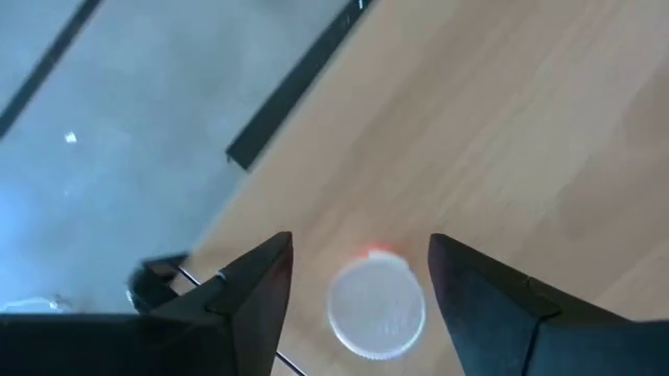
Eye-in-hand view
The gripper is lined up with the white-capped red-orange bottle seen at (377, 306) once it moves 0.0 inches right and 0.1 inches down.
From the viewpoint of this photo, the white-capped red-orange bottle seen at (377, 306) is 3.4 inches away.
